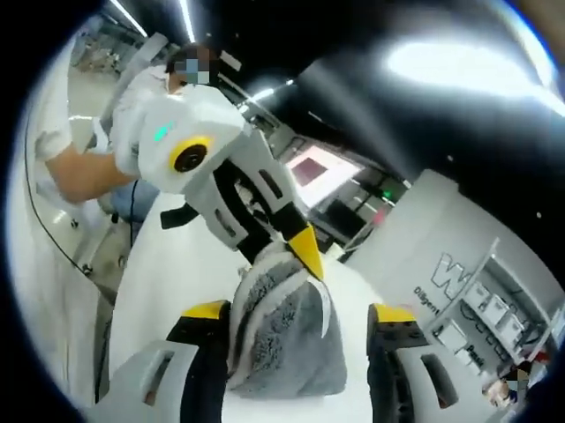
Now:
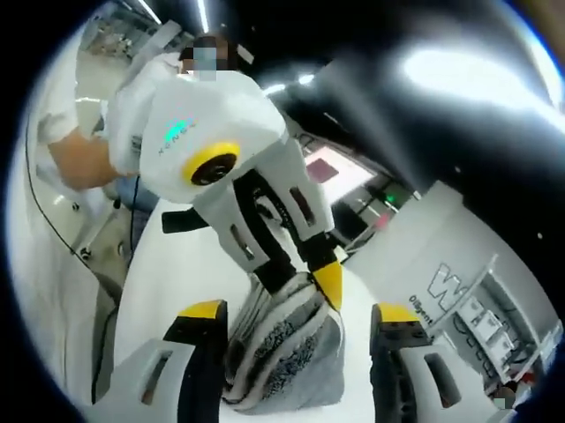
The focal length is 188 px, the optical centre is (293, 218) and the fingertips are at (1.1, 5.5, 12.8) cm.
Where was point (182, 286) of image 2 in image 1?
[181, 287]
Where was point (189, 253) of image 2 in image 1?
[185, 251]
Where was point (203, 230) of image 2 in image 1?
[195, 222]
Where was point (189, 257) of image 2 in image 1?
[186, 256]
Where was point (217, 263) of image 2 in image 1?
[213, 263]
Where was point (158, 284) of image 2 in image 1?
[157, 283]
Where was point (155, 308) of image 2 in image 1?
[155, 308]
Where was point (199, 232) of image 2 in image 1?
[192, 225]
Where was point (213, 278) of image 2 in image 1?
[210, 278]
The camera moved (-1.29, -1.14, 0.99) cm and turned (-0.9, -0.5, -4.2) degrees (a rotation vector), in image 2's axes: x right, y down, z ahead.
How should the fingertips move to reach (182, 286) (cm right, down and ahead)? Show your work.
Match in image 1: (181, 287)
Lens distortion: too large to triangulate
Estimated depth ≈ 19.4 cm
Right of the camera ≈ -14.0 cm
Down from the camera ≈ 8.6 cm
Offset = (right, down, depth) − fingertips = (-14.0, 8.6, 19.4) − (1.1, 5.5, 12.8) = (-15.1, 3.1, 6.6) cm
Between the fingers? no
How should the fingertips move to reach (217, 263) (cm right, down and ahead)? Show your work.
Match in image 1: (213, 263)
Lens distortion: small
Corrected for the turn = (213, 263) rotated by (0.9, 0.5, 4.2) degrees = (212, 254)
Disparity in y = 254 − 263 = -9 px, too small to triangulate
Estimated depth ≈ 28.6 cm
Right of the camera ≈ -12.6 cm
Down from the camera ≈ 7.5 cm
Offset = (right, down, depth) − fingertips = (-12.6, 7.5, 28.6) − (1.1, 5.5, 12.8) = (-13.7, 2.0, 15.8) cm
Between the fingers? no
